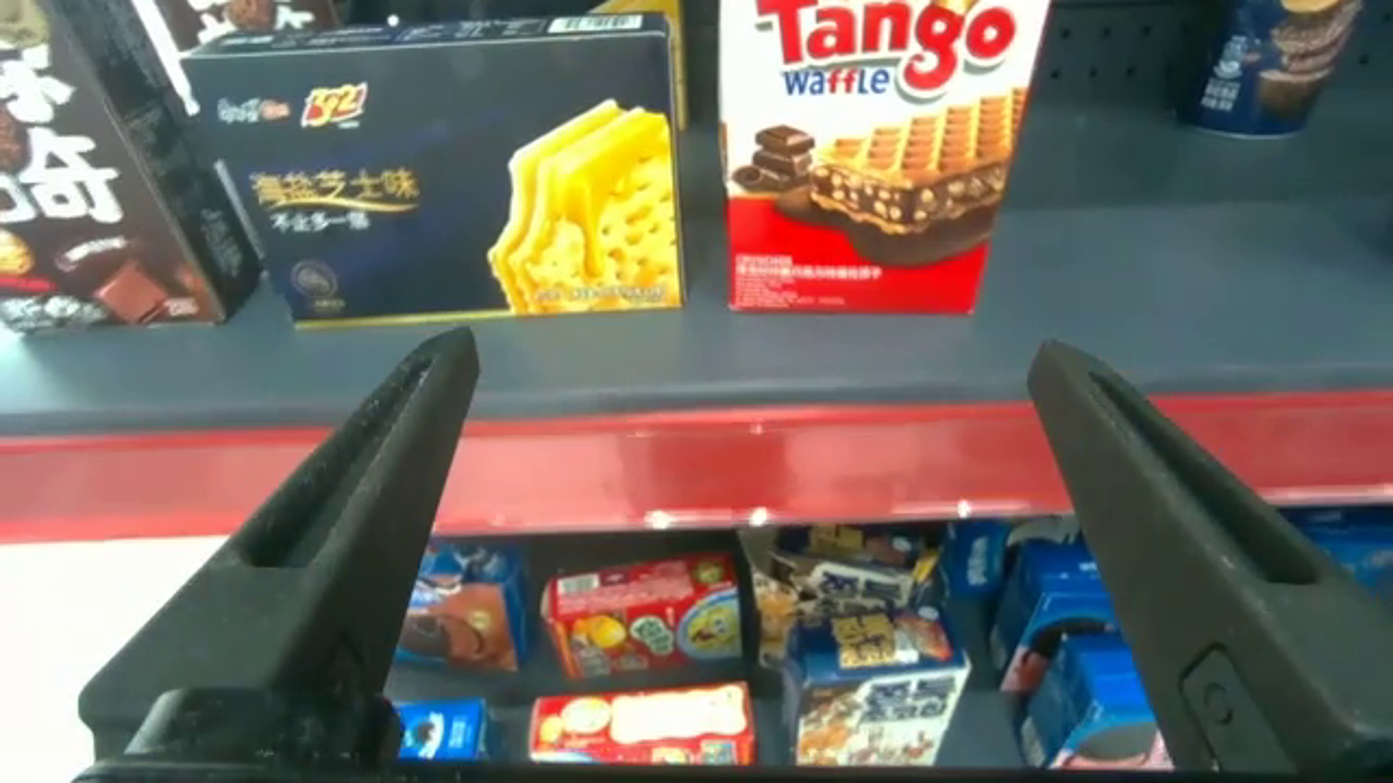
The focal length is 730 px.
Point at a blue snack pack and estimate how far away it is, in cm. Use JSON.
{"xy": [447, 736], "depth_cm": 48.8}
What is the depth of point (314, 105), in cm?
24.0
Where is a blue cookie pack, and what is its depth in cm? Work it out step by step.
Position in the image: (878, 666)
Opposite edges: (786, 686), (963, 686)
Size in the image = 963 − 786 = 177 px
Real size ≈ 11.2 cm
Distance from the camera = focal length × real size ÷ size in the image = 730 × 11.2 ÷ 177 = 46.2 cm
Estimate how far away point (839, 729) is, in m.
0.483
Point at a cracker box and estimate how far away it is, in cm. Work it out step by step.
Position in the image: (873, 85)
Opposite edges: (723, 156), (1011, 156)
Size in the image = 1011 − 723 = 288 px
Real size ≈ 9.8 cm
Distance from the camera = focal length × real size ÷ size in the image = 730 × 9.8 ÷ 288 = 24.8 cm
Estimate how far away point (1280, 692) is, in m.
0.071
